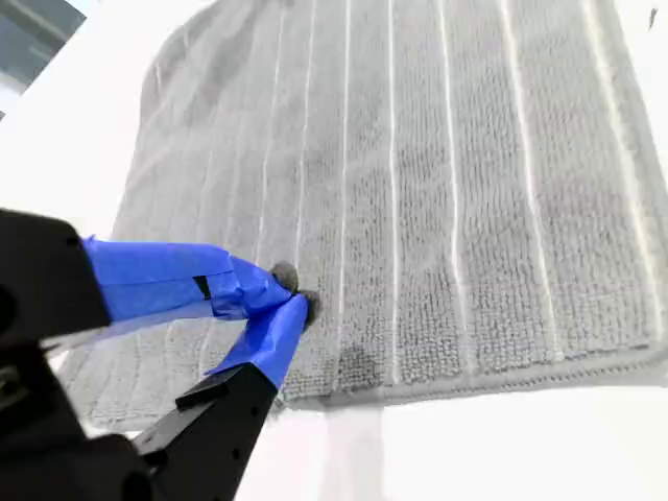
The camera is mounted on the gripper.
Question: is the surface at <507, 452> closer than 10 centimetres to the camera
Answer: No.

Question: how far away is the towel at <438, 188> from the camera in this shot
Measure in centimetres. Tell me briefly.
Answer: It's about 16.8 centimetres away.

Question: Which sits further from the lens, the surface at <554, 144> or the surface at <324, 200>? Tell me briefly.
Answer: I think the surface at <324, 200>.

